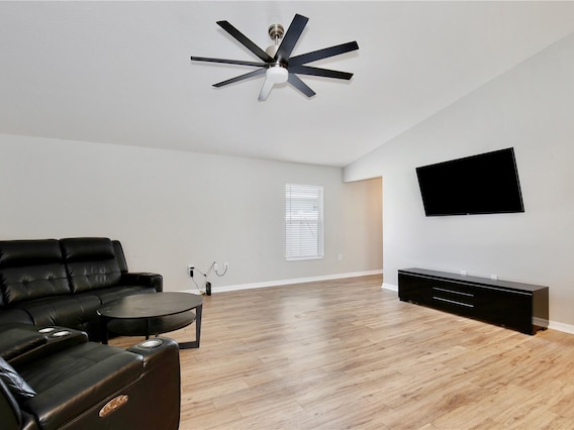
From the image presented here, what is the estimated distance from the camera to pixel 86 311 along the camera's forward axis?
301 cm

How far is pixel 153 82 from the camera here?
337cm

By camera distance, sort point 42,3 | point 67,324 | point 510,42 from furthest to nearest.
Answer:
point 510,42 > point 67,324 > point 42,3

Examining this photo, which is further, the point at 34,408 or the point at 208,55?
the point at 208,55

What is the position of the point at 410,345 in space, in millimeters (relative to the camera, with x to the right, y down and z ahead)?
(1202, 1269, 2986)

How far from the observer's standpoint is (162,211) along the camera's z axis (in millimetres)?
5043

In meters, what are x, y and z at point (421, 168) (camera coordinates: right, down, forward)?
(2.09, -0.73, 4.76)

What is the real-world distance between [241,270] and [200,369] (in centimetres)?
316

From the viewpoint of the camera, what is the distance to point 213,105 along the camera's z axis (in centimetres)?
396

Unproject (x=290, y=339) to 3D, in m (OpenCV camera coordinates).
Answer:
(0.04, 1.29, 3.20)

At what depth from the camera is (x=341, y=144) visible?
551cm

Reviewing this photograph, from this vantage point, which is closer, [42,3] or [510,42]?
[42,3]

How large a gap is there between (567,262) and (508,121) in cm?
179

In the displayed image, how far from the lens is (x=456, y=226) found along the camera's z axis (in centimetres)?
451

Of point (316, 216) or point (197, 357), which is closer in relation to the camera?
point (197, 357)

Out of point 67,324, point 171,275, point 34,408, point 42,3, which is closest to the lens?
point 34,408

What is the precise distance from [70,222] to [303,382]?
399 centimetres

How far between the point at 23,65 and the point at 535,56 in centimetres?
542

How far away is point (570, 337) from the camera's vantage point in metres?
3.17

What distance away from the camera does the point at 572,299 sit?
3.30 meters

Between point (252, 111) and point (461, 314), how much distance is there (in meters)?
3.81

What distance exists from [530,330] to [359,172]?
3868 millimetres

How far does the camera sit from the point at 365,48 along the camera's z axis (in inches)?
125
